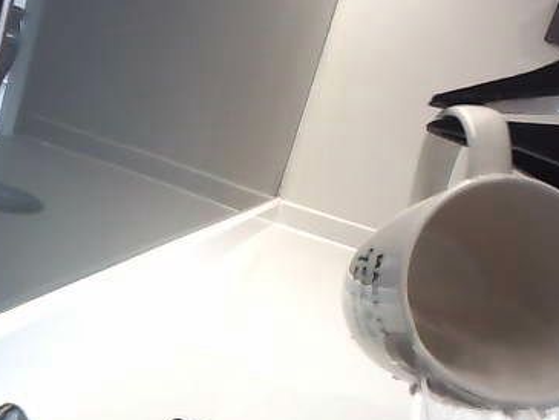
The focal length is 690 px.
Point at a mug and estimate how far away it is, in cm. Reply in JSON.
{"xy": [484, 295], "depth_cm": 30.2}
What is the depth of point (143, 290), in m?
0.722
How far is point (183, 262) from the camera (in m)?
0.849
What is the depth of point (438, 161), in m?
0.325
